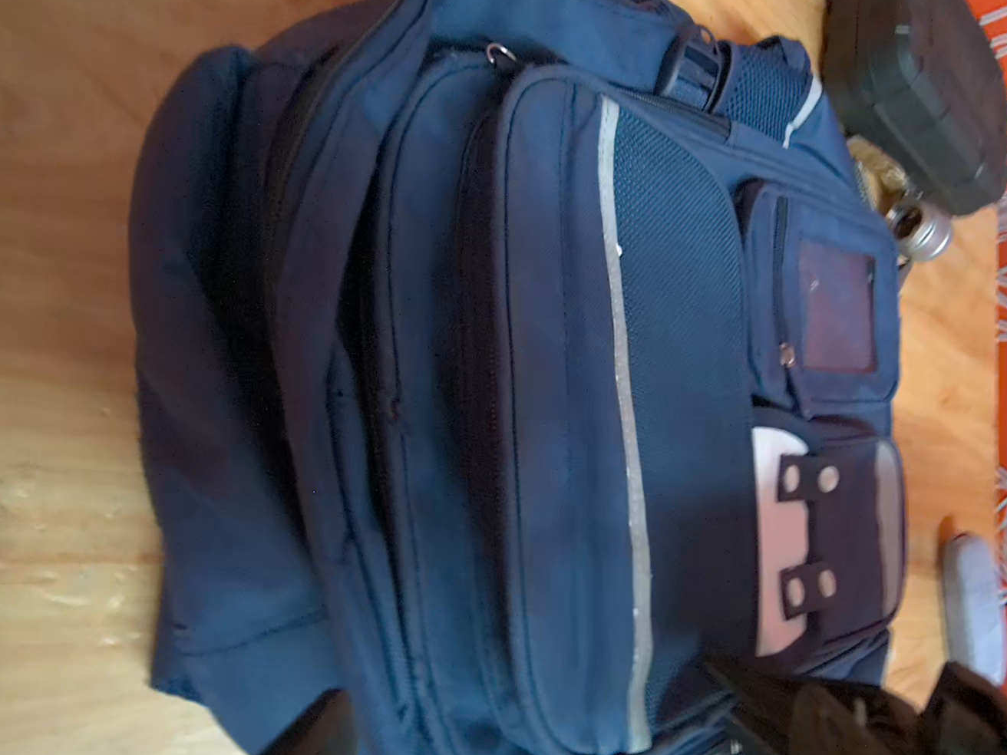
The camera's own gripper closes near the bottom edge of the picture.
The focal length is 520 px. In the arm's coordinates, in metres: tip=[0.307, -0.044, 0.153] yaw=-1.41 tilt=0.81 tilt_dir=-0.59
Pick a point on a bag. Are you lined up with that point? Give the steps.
Bag: at (514, 254)
Where the gripper would land if it went straight down: (434, 635)
Error right in the picture ≈ 0.020 m
Error up in the picture ≈ 0.104 m
Picture right, in the arm's axes = (cos(yaw), sin(yaw)) = (cos(-1.41), sin(-1.41)) = (0.160, -0.987)
Picture up, in the arm's axes = (-sin(yaw), cos(yaw)) = (0.987, 0.160)
Move = error right × picture right + error up × picture up = 0.020 × (0.160, -0.987) + 0.104 × (0.987, 0.160) = (0.106, -0.003) m
Goal = tip + move = (0.307, -0.044) + (0.106, -0.003) = (0.413, -0.047) m
Length of the move = √(0.106² + (-0.003)²) = 0.106 m
Lined up (within 0.02 m)? 0.106 ≥ 0.02, so no
